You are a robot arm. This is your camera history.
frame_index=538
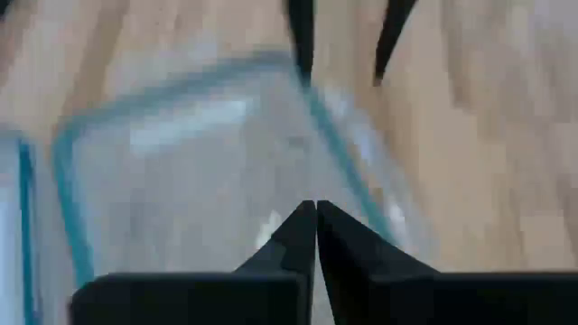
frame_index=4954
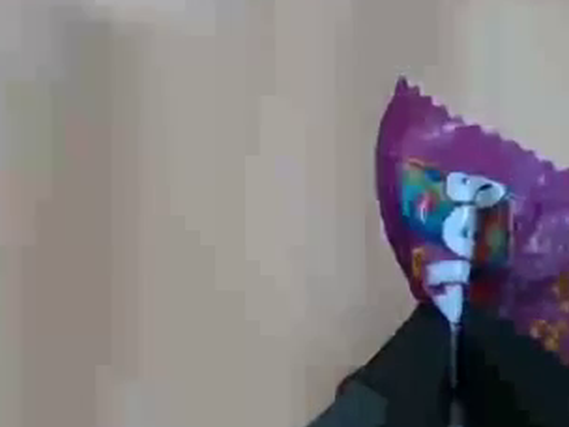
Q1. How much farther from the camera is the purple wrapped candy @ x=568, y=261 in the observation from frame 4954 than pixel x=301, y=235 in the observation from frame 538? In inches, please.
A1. 0.9 inches

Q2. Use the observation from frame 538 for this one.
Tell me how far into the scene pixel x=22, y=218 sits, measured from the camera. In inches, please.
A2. 8.7 inches

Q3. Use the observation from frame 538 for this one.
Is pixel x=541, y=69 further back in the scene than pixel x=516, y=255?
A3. yes

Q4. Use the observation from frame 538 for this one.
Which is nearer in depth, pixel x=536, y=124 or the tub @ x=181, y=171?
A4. the tub @ x=181, y=171

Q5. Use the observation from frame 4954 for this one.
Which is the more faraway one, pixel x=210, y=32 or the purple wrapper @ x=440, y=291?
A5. pixel x=210, y=32

